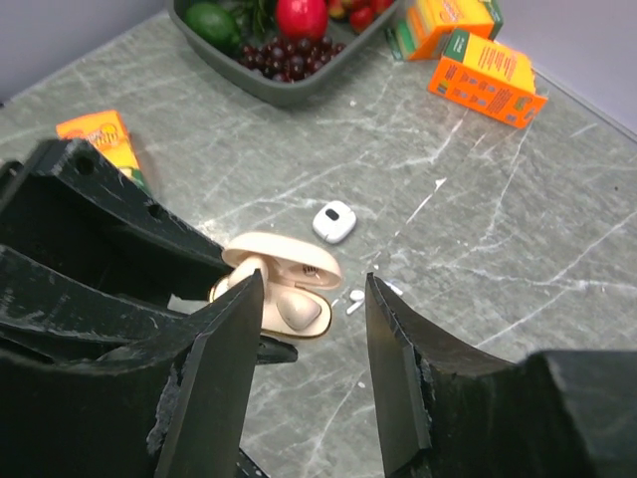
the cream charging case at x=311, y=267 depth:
16.8 centimeters.
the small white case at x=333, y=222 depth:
48.8 centimeters.
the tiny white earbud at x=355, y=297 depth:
47.2 centimeters.
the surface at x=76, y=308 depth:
13.5 centimeters.
